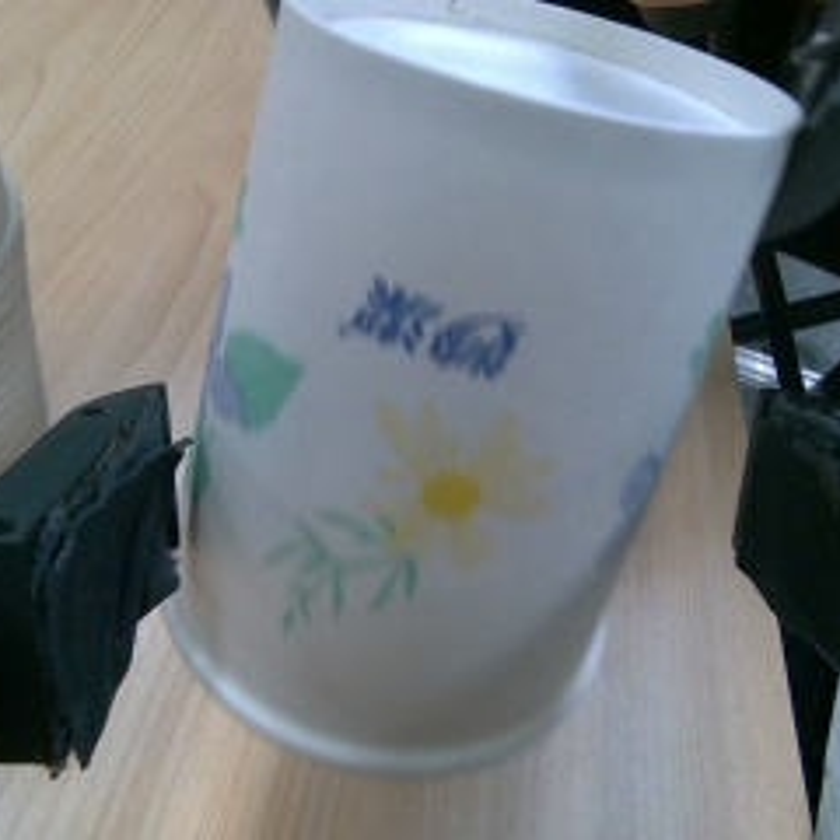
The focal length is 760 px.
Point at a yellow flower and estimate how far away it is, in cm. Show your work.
Position in the image: (456, 481)
Edges: (383, 484), (541, 489)
Size in the image = sqrt((541 - 383)^2 + (489 - 484)^2) = 158 px
Real size: about 1.9 cm
Depth = focal length * real size / size in the image = 760 * 1.9 / 158 = 9.1 cm
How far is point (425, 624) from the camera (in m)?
0.098
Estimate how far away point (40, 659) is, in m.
0.069
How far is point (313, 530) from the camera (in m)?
0.095
